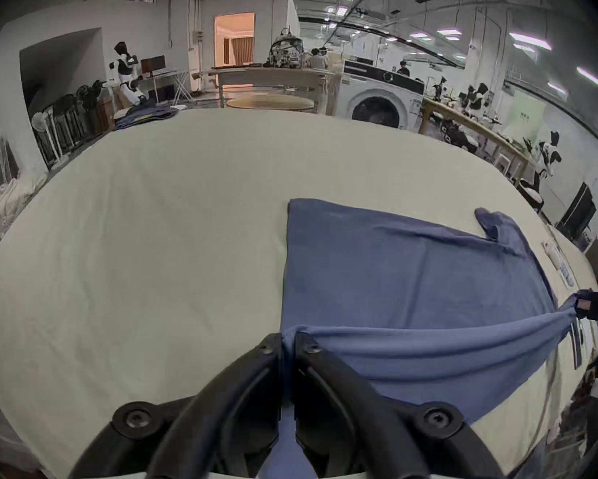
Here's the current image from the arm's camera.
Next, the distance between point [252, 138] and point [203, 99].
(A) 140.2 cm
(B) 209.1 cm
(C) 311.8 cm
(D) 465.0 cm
D
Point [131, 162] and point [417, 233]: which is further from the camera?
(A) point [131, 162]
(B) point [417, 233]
A
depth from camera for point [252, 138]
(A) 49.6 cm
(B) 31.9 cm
A
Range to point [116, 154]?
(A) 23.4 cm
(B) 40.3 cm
B
